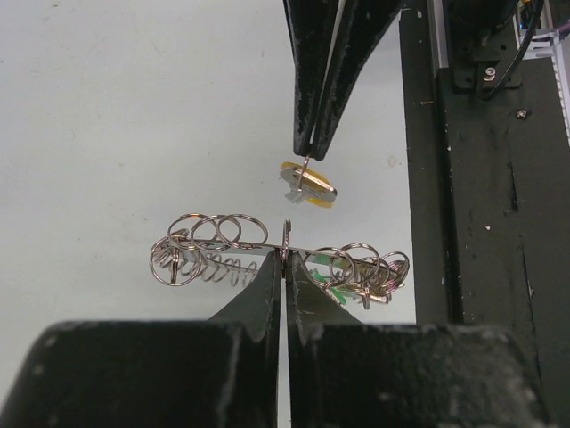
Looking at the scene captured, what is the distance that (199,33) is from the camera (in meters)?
0.44

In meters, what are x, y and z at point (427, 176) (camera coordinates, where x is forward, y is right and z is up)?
(0.370, 0.149, 0.043)

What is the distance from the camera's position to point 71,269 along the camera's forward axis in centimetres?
38.5

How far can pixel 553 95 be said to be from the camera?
36.7 centimetres

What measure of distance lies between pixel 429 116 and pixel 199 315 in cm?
32.9

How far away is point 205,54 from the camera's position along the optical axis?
0.43m

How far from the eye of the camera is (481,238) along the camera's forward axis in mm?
341

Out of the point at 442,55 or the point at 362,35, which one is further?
the point at 442,55

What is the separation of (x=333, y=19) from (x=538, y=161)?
35.5cm

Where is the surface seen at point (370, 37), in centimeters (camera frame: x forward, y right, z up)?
(9.4, 2.2, 4.9)

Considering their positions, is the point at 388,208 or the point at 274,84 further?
the point at 274,84

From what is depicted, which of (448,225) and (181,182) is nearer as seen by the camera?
(448,225)

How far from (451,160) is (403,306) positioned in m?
0.16

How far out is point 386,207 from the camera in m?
0.36

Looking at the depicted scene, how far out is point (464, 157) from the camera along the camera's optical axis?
14.27 inches

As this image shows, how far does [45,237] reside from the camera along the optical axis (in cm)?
39.8

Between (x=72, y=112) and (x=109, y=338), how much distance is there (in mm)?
495

